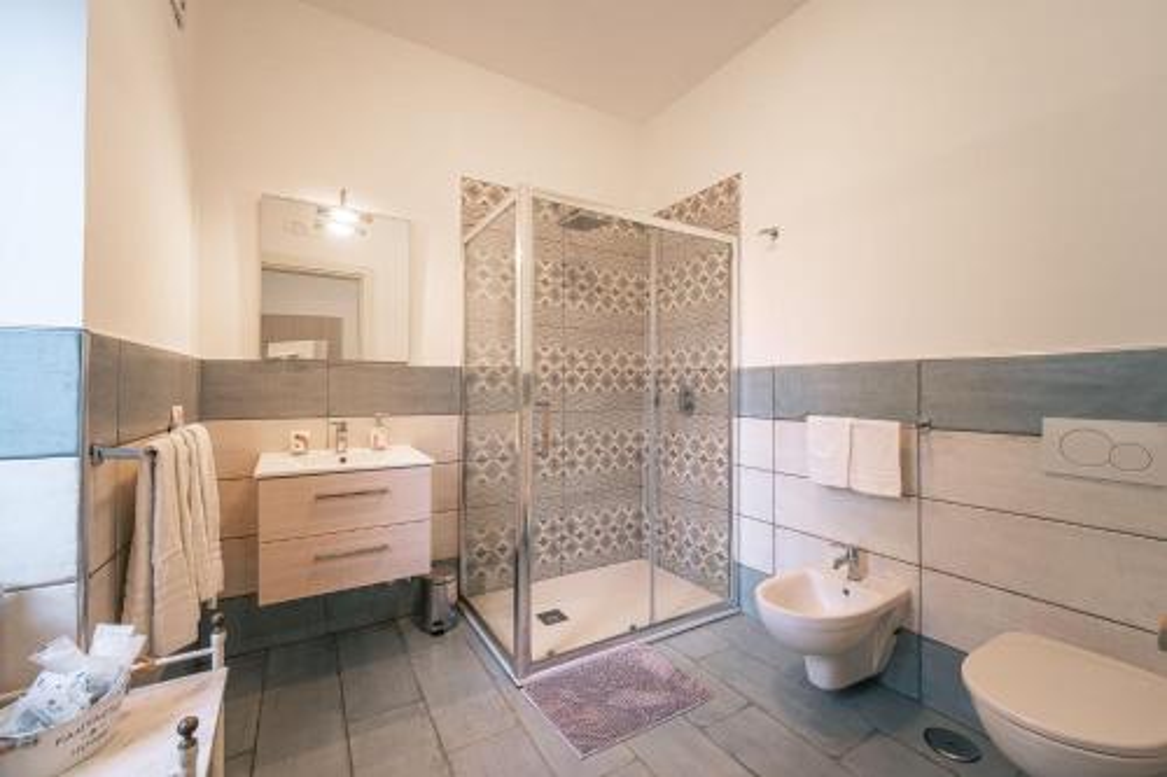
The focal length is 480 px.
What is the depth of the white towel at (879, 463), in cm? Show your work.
Opposite edges: (876, 420), (876, 496)
Real span ~ 29.7 cm
Span in the image = 496 - 420 = 76 px
Depth = focal length * real span / span in the image = 480 * 29.7 / 76 = 187.6 cm
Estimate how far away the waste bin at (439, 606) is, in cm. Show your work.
Opposite edges: (439, 570), (438, 634)
Real span ~ 30.7 cm
Span in the image = sqrt((439 - 438)**2 + (634 - 570)**2) = 64 px
Depth = focal length * real span / span in the image = 480 * 30.7 / 64 = 230.2 cm
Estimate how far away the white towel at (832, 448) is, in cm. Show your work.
Opposite edges: (830, 416), (825, 486)
Real span ~ 29.5 cm
Span in the image = sqrt((830 - 825)**2 + (486 - 416)**2) = 70 px
Depth = focal length * real span / span in the image = 480 * 29.5 / 70 = 202.3 cm
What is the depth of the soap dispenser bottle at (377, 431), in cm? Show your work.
Opposite edges: (379, 413), (379, 450)
Real span ~ 18.1 cm
Span in the image = 450 - 413 = 37 px
Depth = focal length * real span / span in the image = 480 * 18.1 / 37 = 234.8 cm
